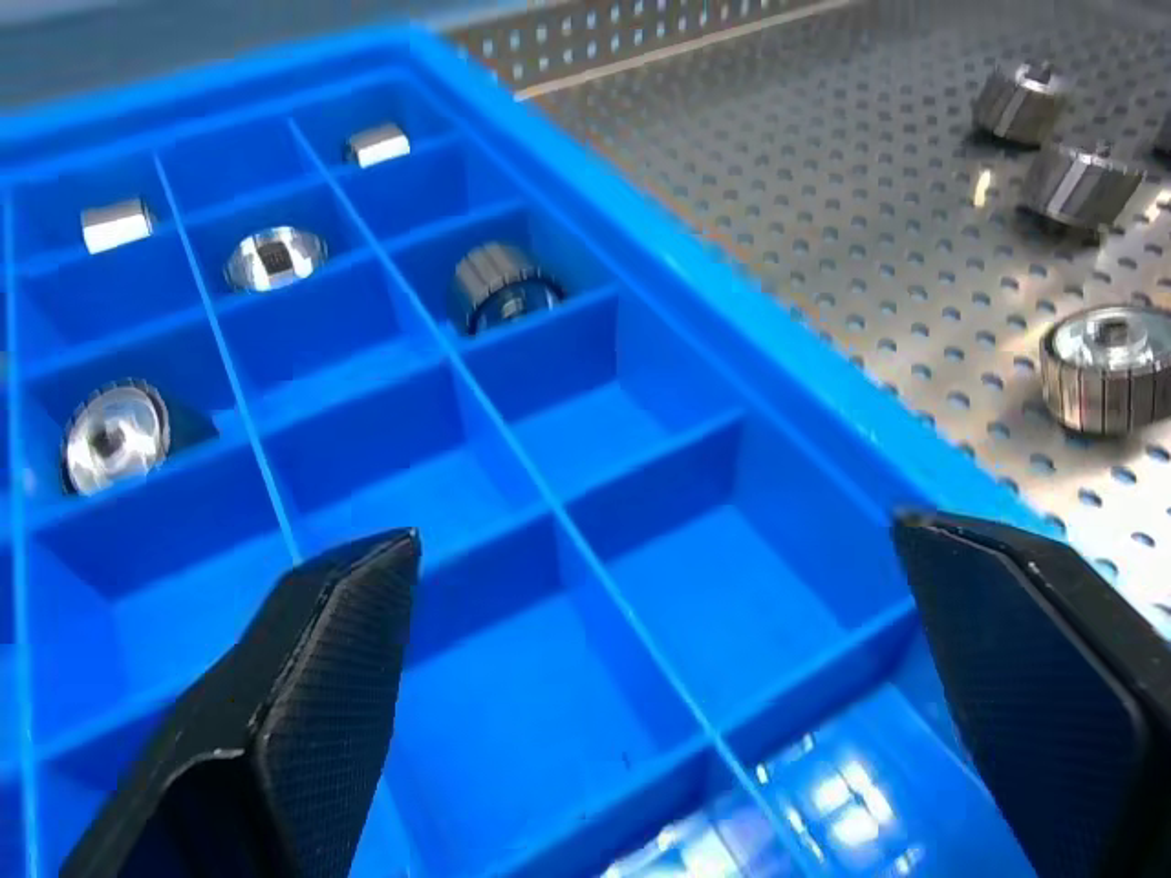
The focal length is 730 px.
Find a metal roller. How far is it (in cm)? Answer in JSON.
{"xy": [1104, 355], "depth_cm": 20.7}
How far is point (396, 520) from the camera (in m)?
0.195
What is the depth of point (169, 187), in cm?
26.8
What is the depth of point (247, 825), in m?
0.061
